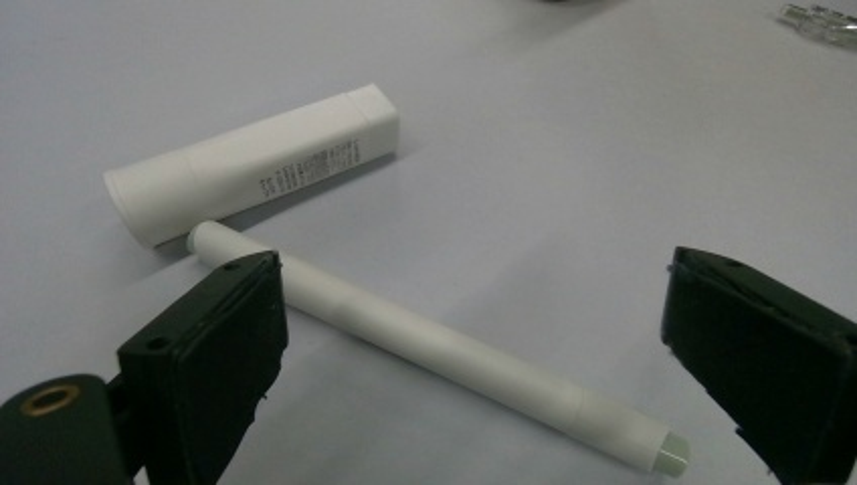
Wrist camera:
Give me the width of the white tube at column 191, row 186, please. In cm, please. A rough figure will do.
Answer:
Measured across, the white tube at column 191, row 186 comes to 2 cm.
